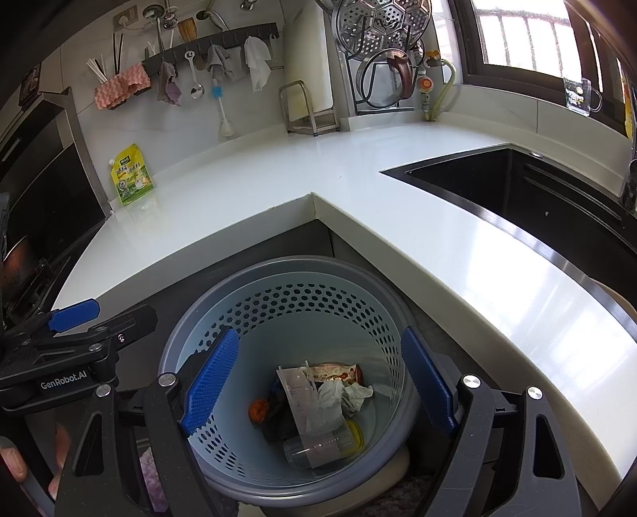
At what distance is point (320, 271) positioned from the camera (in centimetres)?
29.3

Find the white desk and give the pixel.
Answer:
(358, 191)

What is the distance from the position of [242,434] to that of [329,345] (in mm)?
197

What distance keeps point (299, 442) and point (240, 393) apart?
0.428 ft

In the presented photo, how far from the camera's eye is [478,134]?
462 millimetres

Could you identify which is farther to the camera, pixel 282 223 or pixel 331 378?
pixel 331 378

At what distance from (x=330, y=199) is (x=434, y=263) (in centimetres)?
13.9

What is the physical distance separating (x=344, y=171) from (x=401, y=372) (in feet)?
0.87

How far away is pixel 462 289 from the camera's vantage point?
0.13 metres

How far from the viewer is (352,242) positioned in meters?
0.24

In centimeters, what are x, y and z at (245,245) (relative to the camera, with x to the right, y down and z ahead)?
(-8.8, -3.0, 27.9)

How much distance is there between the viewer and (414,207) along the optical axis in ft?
0.70

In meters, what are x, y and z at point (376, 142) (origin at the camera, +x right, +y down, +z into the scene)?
(0.114, -0.264, 0.442)

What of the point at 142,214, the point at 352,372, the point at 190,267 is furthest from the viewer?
the point at 142,214

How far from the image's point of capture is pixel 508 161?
384 mm

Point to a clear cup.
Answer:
[315, 448]

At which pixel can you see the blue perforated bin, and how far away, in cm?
[287, 358], 39.6 cm

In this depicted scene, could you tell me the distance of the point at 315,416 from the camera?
0.35 metres

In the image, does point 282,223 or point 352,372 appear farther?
point 352,372

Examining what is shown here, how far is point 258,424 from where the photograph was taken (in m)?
0.33
